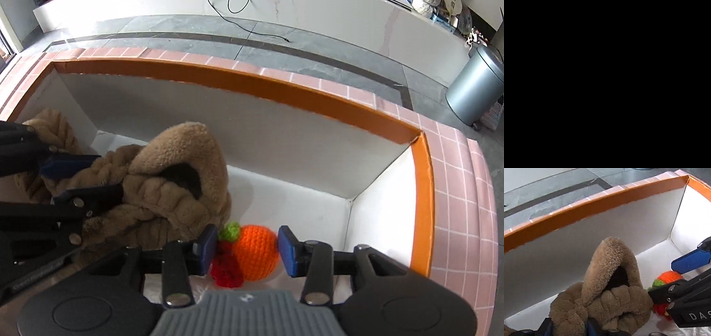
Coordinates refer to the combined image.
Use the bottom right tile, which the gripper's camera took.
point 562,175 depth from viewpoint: 1.235 m
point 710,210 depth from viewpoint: 0.226 m
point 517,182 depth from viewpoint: 1.103 m
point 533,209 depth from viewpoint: 0.994 m
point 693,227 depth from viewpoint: 0.261 m
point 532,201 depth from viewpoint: 1.039 m
